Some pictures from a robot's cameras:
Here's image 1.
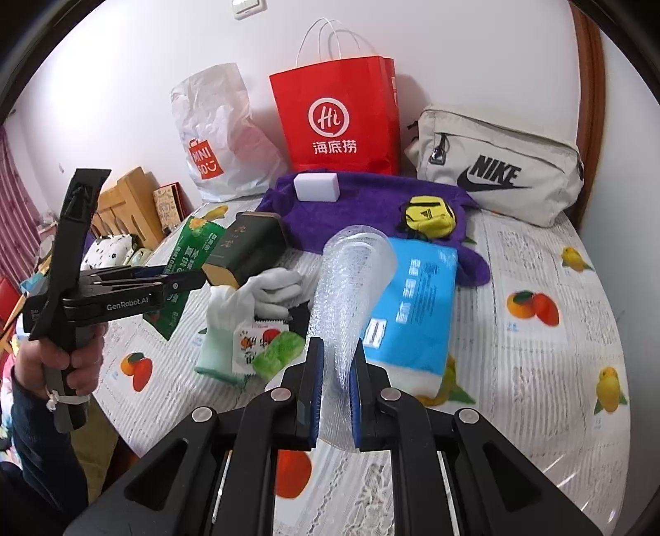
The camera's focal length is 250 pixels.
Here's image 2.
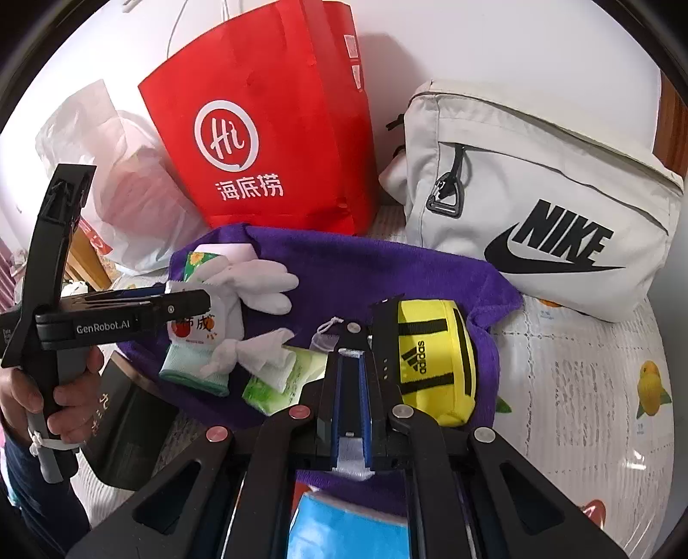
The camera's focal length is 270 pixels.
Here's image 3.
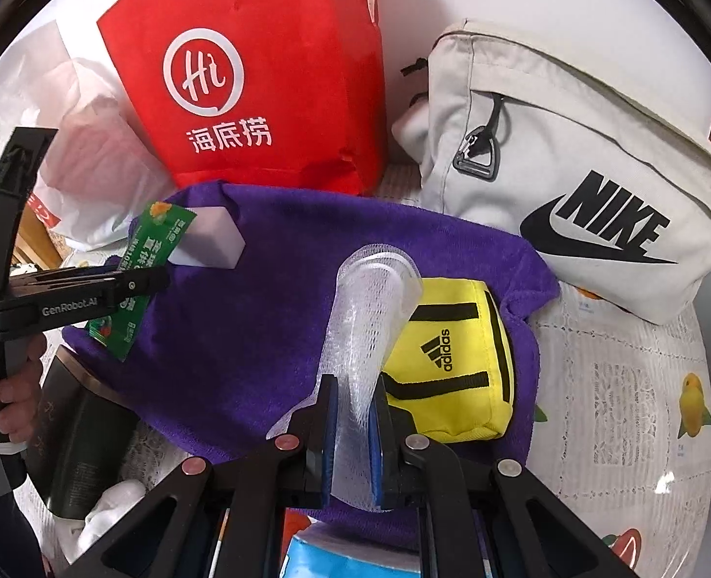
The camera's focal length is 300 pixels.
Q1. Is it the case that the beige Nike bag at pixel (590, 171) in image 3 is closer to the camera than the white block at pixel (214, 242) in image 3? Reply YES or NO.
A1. YES.

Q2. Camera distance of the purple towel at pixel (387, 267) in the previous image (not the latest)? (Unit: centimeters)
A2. 25.1

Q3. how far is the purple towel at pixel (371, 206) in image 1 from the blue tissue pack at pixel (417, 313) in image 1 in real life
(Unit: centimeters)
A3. 28.2

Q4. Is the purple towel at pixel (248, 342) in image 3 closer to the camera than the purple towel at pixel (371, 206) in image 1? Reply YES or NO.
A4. YES.

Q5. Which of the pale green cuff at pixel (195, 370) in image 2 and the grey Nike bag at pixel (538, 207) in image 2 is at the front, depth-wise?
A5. grey Nike bag

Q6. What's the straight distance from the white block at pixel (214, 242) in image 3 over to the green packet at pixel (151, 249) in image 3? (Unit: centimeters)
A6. 5.2

